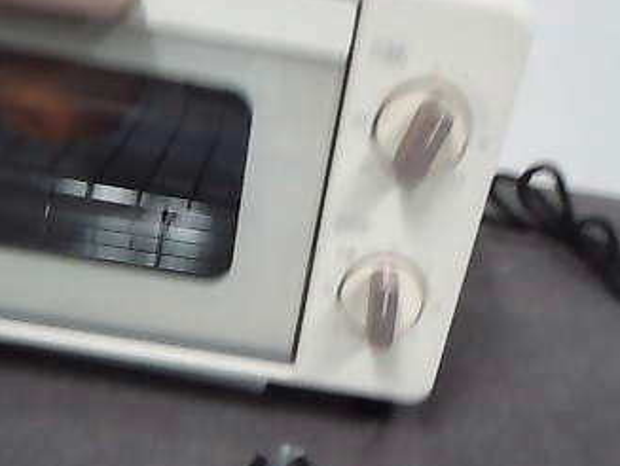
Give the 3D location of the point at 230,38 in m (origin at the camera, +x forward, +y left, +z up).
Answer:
(0.326, 0.030, 0.072)

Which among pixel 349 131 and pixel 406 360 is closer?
pixel 349 131

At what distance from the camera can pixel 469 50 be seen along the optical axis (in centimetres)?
32.7

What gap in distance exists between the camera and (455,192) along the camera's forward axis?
34.8 centimetres

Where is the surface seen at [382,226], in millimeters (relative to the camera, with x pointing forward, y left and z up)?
(354, -30, 3)

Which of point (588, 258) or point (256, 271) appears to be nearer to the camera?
point (256, 271)

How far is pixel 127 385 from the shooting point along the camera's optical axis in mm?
406

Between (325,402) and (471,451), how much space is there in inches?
2.95

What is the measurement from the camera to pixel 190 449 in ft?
1.215

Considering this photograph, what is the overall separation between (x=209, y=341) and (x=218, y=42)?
132 mm

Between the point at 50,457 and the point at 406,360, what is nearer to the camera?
the point at 50,457

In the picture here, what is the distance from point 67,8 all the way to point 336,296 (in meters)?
0.156

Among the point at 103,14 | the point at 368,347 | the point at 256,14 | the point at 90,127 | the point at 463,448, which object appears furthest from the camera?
the point at 463,448

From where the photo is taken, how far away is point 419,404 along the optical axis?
0.441m

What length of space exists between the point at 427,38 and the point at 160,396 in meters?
0.204

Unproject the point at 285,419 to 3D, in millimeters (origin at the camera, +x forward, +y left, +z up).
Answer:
(405, 12, -90)

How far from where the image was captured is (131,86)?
33.8 centimetres

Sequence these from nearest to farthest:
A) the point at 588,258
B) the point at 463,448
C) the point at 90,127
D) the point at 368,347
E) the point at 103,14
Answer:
the point at 103,14
the point at 90,127
the point at 368,347
the point at 463,448
the point at 588,258

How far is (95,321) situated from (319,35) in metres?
0.159

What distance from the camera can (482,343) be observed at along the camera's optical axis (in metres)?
0.516

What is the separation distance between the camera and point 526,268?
2.092ft

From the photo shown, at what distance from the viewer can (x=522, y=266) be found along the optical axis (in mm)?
640

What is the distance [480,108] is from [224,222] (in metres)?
0.113
